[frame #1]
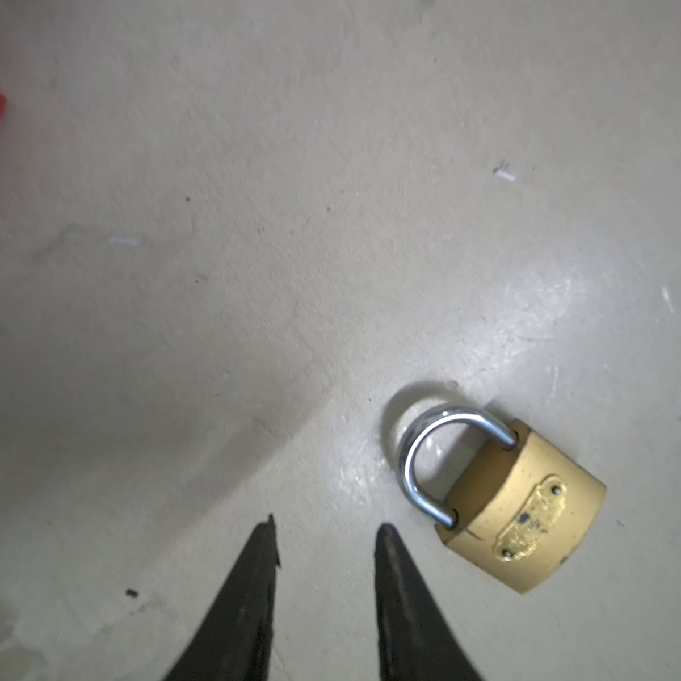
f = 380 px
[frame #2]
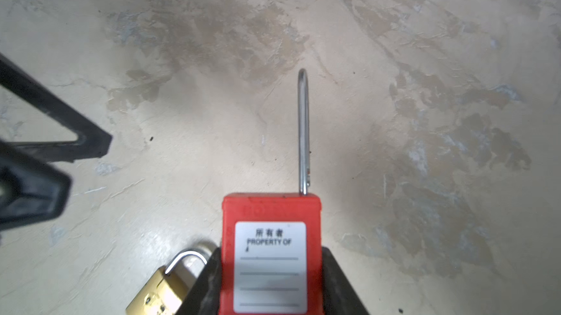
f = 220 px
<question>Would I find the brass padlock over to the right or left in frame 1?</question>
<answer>right</answer>
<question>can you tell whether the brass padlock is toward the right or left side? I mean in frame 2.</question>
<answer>left</answer>
